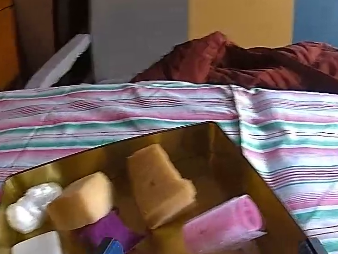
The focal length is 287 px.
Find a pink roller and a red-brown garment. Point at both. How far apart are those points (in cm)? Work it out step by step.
Pink roller: at (223, 224), depth ≈ 23.2 cm
Red-brown garment: at (272, 66), depth ≈ 64.4 cm
Gap across the image ≈ 31.3 cm
Depth gap = 64.4 - 23.2 = 41.2 cm
Straight-line distance = sqrt(gap across the image^2 + depth gap^2) = sqrt(31.3^2 + 41.2^2) = 51.7 cm
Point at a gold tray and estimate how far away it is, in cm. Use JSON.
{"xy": [226, 144], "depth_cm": 33.4}
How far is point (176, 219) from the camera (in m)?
0.31
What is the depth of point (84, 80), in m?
1.04
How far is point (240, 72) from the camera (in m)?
0.62
